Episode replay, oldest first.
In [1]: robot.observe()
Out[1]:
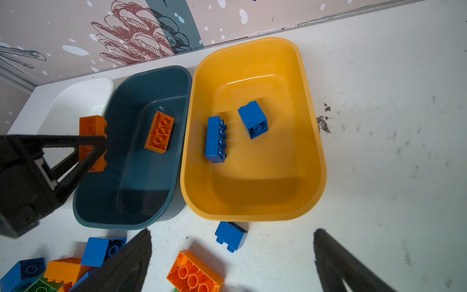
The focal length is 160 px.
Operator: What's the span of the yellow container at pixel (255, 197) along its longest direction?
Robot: approx. 0.244 metres
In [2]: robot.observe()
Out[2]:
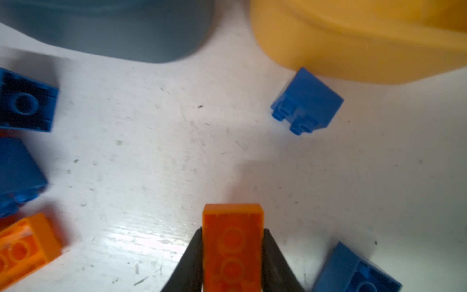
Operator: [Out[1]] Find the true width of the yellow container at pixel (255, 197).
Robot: approx. 0.163 metres
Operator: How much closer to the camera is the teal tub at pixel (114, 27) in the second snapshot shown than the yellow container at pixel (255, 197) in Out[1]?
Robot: 0.160 metres
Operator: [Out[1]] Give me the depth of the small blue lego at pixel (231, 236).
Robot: approx. 0.194 metres
